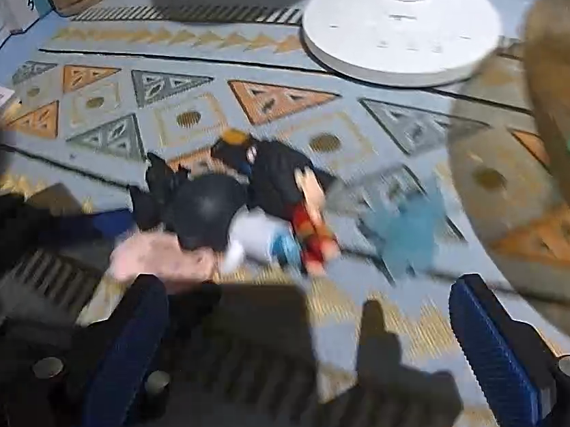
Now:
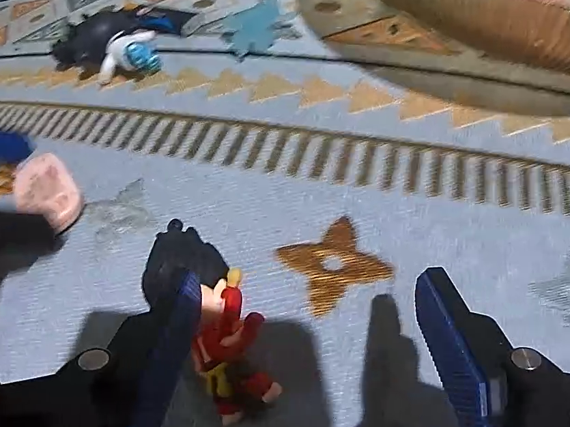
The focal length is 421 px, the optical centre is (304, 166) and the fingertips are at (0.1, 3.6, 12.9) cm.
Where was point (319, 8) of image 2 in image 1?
[479, 181]
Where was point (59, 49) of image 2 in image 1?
[143, 201]
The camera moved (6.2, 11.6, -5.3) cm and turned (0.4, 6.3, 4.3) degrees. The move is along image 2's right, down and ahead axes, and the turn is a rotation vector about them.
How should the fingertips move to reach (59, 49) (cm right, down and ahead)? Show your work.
Match in image 1: (143, 201)
Lens distortion: too large to triangulate
Estimated depth: about 25.9 cm
Right of the camera: about -17.7 cm
Down from the camera: about -8.5 cm
Offset = (right, down, depth) - fingertips = (-17.7, -8.5, 25.9) - (0.1, 3.6, 12.9) = (-17.8, -12.1, 13.0) cm
Between the fingers? no
